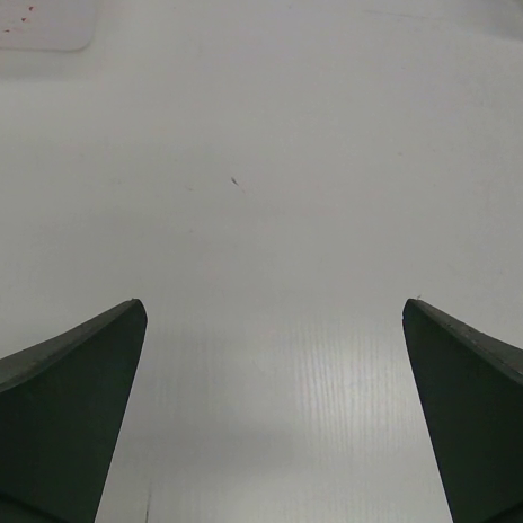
Would the hand remain short of the perforated basket @ <18, 15> following a 60 centimetres forward move along its axis? Yes or no? Answer: no
Horizontal alignment with the perforated basket @ <18, 15> requires moving which way, left or right? Answer: left
